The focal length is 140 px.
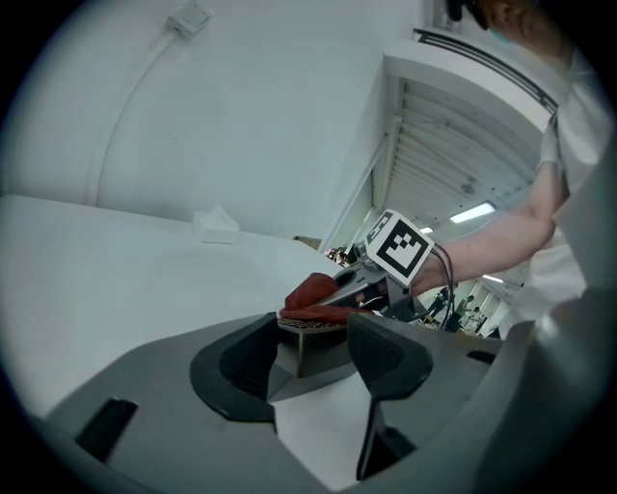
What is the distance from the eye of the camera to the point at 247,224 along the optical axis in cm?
65.5

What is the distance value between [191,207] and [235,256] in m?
0.265

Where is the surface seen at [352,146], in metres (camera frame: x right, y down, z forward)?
(0.360, -0.850, 1.071)

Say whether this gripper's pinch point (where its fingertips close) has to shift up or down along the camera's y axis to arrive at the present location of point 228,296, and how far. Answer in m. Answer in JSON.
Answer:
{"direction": "down", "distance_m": 0.032}

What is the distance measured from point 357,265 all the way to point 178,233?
40.0cm

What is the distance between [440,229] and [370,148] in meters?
3.669

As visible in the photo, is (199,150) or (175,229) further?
(199,150)

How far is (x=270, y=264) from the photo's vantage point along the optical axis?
39.9cm

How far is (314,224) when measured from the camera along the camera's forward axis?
1.315m

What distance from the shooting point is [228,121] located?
34.0cm

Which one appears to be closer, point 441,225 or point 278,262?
point 278,262

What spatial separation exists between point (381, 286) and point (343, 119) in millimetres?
1083

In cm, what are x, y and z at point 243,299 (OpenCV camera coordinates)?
(-11.5, 9.3, 23.0)

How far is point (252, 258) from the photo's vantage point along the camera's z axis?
1.244ft

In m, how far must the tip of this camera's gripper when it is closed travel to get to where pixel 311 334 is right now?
0.027

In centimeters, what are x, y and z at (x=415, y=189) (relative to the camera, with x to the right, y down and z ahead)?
(235.7, -126.6, 273.5)

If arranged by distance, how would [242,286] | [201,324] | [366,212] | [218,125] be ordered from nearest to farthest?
[201,324]
[242,286]
[218,125]
[366,212]

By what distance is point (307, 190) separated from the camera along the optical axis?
3.019 feet

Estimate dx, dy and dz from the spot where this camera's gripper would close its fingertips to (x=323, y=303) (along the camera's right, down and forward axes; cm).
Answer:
(1.1, 2.8, 8.7)

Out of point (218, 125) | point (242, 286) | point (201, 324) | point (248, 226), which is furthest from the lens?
point (248, 226)

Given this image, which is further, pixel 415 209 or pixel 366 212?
pixel 366 212

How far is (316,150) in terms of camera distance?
760mm

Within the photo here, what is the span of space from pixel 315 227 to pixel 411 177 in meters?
2.577

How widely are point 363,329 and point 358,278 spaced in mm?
132

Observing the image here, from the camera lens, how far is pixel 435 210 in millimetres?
2847

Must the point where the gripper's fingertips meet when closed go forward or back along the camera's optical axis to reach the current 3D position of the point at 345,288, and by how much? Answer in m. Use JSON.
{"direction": "forward", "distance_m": 0.087}

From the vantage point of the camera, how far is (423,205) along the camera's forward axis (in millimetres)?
3009
